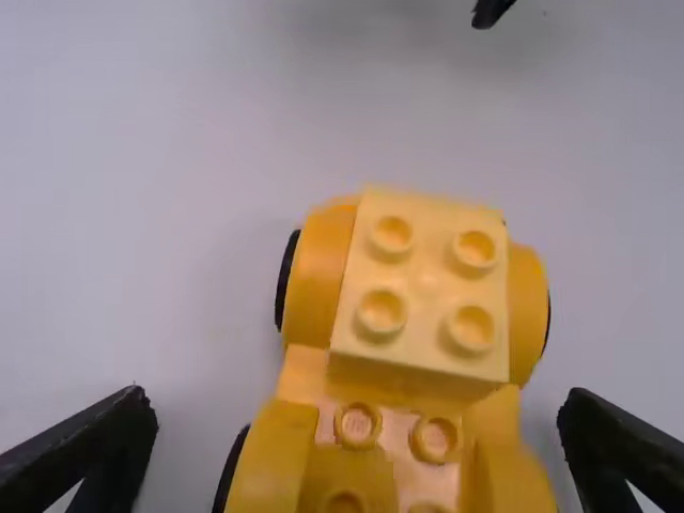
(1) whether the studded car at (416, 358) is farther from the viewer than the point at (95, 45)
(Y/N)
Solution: N
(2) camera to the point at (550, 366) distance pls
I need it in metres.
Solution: approximately 0.112 metres
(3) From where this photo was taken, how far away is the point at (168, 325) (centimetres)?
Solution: approximately 11.0 centimetres
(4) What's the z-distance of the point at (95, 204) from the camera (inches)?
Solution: approximately 5.0 inches
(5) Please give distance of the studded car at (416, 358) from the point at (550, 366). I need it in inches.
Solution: approximately 2.6 inches
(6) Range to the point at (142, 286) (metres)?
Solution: approximately 0.115 metres
